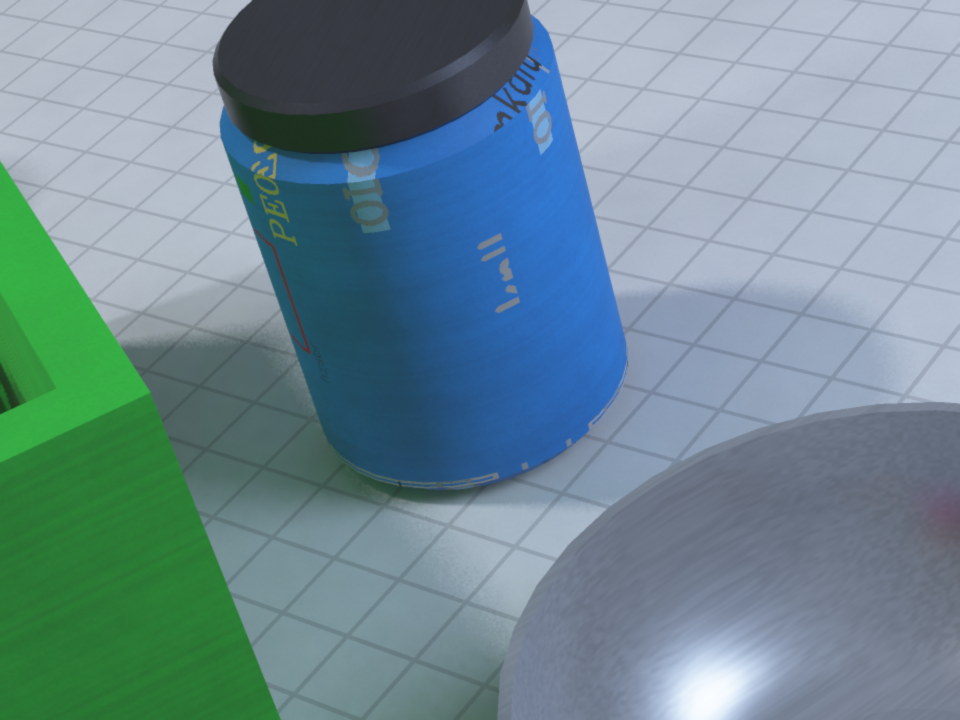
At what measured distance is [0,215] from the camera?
49.5 cm

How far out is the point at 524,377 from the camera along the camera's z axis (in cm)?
63.9

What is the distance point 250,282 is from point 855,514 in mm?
260

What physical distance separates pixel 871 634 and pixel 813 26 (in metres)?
0.299

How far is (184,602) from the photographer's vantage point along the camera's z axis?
0.459 m

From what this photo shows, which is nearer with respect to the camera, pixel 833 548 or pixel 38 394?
pixel 38 394

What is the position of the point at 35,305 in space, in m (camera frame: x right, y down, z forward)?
(-0.085, -0.010, 0.465)

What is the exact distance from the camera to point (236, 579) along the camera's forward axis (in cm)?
65.6

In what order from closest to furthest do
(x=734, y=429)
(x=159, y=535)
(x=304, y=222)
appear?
1. (x=159, y=535)
2. (x=304, y=222)
3. (x=734, y=429)

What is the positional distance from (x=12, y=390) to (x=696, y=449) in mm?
181

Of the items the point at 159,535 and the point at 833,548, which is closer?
the point at 159,535

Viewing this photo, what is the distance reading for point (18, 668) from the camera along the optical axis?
0.450 meters

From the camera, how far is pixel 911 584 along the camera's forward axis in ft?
1.872

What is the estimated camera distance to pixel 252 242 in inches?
30.99

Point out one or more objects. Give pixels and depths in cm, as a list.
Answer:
- jar (424, 230): 60.6 cm

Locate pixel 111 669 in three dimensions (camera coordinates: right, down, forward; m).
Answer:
(-0.069, 0.058, 0.459)

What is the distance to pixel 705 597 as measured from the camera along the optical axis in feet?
1.871

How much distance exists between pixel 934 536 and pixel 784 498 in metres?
0.036
